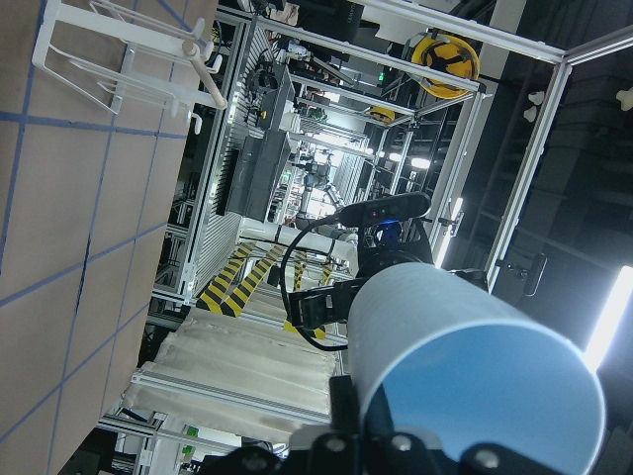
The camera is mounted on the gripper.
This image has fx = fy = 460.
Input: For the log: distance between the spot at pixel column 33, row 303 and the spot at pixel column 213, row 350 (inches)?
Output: 58.8
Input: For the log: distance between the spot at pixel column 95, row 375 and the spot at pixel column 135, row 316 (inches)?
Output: 8.9
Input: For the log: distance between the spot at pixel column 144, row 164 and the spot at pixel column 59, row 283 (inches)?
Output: 13.3
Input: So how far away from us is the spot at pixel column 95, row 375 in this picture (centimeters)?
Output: 103.7
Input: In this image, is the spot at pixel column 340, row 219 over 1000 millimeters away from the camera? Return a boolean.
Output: false
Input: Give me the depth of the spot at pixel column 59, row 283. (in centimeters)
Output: 74.3
